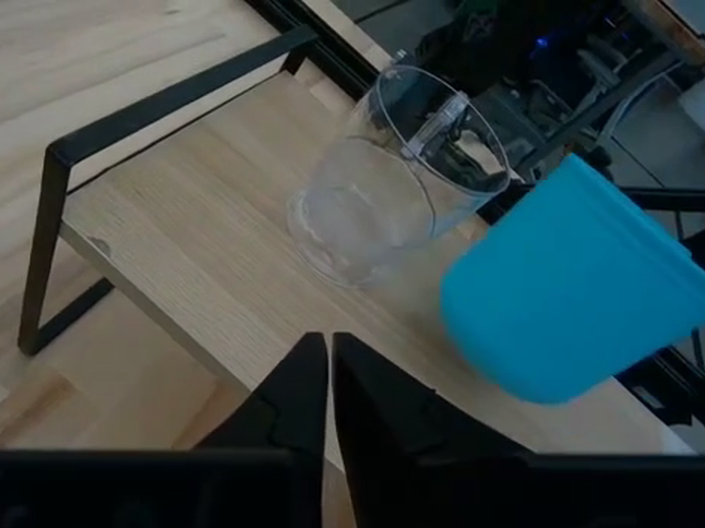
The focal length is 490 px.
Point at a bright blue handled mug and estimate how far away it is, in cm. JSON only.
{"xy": [578, 290], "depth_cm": 19.5}
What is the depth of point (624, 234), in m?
0.18
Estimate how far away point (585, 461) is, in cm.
3.5
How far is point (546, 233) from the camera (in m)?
0.20
